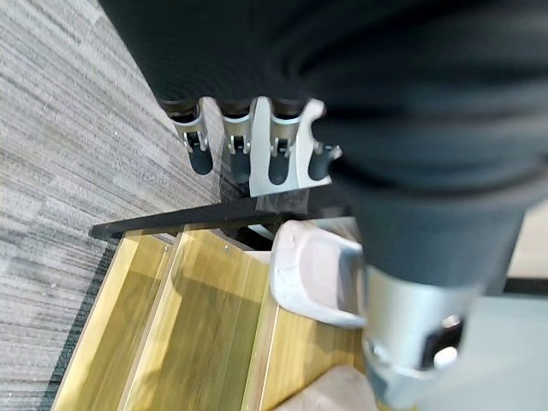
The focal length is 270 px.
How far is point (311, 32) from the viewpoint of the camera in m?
0.046

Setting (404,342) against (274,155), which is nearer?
(404,342)

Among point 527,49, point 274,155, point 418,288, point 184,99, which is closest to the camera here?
point 527,49

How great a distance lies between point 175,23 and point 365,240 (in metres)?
0.059

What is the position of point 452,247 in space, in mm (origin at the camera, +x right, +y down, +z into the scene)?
(34, 5, 53)

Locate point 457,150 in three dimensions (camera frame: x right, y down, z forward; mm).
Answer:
(28, -11, 42)

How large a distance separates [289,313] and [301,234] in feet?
0.235

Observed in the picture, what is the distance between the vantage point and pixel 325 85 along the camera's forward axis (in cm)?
5.2

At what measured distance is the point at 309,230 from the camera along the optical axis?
0.202m

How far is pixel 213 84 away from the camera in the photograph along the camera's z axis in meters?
0.069

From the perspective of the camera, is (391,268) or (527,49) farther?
(391,268)

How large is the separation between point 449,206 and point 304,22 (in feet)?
0.133

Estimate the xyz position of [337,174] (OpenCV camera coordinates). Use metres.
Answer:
(0.014, -0.011, 0.063)

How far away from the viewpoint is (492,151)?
4.1 centimetres

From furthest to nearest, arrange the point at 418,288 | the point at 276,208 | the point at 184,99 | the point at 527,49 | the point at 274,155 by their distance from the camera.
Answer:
the point at 276,208
the point at 274,155
the point at 184,99
the point at 418,288
the point at 527,49

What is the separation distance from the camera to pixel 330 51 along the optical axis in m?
0.047

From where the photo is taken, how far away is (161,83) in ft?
0.239

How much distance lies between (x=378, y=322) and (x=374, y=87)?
5.4cm

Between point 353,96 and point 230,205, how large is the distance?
22.5 cm

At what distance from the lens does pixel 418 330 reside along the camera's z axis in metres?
0.062

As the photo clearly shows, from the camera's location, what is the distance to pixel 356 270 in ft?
0.731
